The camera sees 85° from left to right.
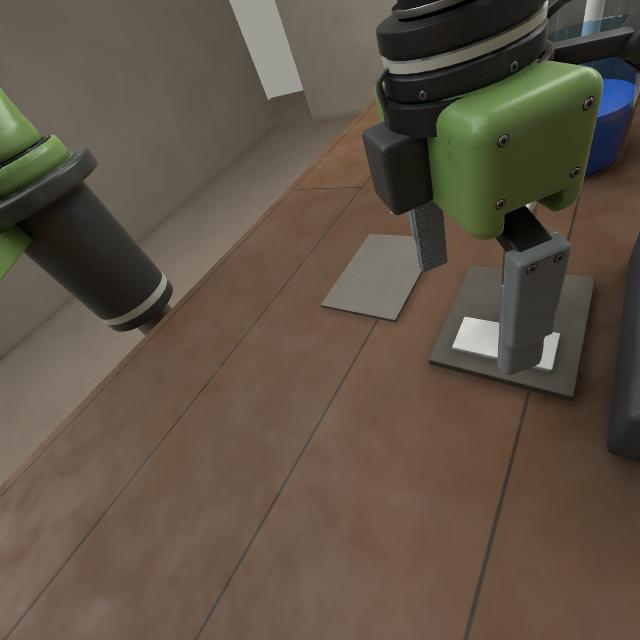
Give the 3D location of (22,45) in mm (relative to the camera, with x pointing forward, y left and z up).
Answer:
(1965, 1686, 1556)

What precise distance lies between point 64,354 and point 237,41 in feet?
9.680

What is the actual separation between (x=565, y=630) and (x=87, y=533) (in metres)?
0.342

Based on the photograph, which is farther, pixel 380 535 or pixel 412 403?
pixel 412 403

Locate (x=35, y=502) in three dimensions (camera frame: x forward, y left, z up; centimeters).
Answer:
(33.5, 27.5, -17.6)

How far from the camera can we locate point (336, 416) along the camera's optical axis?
290 mm

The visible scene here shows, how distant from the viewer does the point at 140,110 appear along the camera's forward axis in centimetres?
252.3

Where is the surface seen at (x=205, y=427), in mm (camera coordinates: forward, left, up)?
(327, 108, -102)

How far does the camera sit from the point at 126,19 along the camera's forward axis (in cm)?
234.7

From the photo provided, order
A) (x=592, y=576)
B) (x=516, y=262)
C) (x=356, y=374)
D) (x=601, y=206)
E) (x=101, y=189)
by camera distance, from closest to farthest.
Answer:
(x=516, y=262)
(x=592, y=576)
(x=356, y=374)
(x=601, y=206)
(x=101, y=189)

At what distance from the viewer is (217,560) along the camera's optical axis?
0.245 meters

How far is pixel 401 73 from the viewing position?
5.46 inches

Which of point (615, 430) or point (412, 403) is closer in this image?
point (615, 430)

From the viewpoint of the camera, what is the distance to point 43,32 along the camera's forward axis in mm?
2025

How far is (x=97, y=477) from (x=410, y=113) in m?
0.390

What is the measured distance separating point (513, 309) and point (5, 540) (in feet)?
1.502

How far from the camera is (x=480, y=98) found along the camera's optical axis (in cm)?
12.5

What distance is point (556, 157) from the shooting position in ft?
0.417

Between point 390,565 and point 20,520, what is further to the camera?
point 20,520

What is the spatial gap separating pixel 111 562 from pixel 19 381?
2237 millimetres

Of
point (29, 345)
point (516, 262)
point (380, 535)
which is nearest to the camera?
point (516, 262)

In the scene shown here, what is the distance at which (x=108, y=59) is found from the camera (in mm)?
2307

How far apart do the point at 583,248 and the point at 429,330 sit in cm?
16.3
